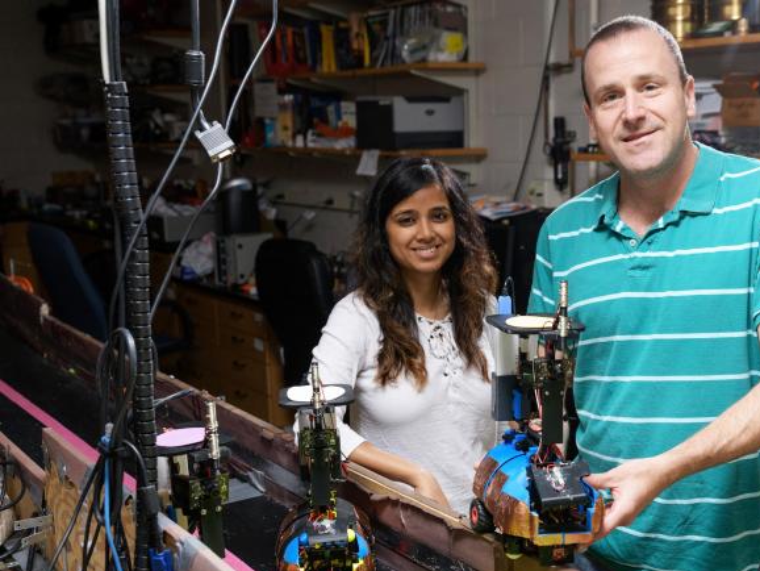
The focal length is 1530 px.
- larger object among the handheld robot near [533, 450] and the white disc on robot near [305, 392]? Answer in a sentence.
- In actual size, the bigger of the white disc on robot near [305, 392] and the handheld robot near [533, 450] is the handheld robot.
